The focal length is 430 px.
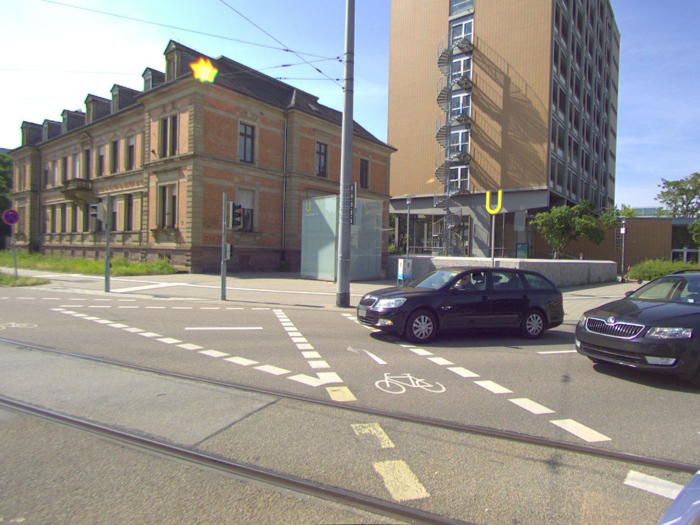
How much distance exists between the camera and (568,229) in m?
37.1

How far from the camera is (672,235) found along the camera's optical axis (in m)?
37.0

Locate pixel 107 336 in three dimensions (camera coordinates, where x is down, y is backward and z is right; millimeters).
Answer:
(1230, -7691, -4197)

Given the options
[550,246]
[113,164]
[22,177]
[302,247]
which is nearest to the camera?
[302,247]

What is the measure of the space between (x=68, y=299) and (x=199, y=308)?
4.58 metres

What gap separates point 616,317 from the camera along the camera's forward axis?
574 cm

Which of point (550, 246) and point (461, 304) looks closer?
point (461, 304)

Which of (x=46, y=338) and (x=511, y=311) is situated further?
(x=511, y=311)

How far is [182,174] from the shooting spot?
25.9m

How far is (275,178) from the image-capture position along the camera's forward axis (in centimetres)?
2973

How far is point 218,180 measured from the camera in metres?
26.3

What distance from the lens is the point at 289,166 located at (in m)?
30.1

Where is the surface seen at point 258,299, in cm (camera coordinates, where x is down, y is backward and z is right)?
(120, -1481, -307)

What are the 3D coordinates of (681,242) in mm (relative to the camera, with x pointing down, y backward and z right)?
(-1928, -41768, 32699)

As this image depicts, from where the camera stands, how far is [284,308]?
43.2ft

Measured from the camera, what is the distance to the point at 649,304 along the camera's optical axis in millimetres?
5910

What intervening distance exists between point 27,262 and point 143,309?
26.4m

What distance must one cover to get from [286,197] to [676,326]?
26.8m

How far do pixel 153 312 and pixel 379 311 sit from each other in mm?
6531

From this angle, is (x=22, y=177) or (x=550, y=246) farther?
(x=22, y=177)

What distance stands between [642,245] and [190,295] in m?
39.2

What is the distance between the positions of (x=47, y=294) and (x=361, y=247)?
13392 millimetres

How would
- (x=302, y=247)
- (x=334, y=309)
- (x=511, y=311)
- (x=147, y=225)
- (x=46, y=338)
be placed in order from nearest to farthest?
(x=46, y=338)
(x=511, y=311)
(x=334, y=309)
(x=302, y=247)
(x=147, y=225)
